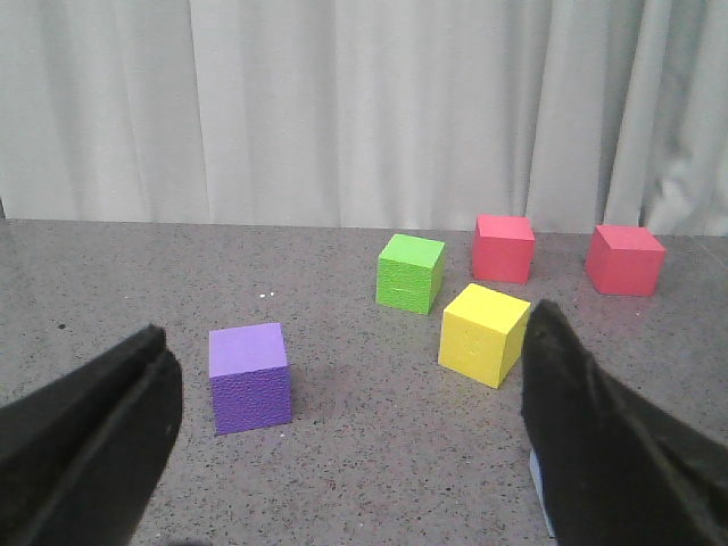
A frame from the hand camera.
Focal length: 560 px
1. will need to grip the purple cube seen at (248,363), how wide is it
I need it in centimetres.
6.0 cm
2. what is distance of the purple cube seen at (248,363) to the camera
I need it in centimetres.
43.7 cm
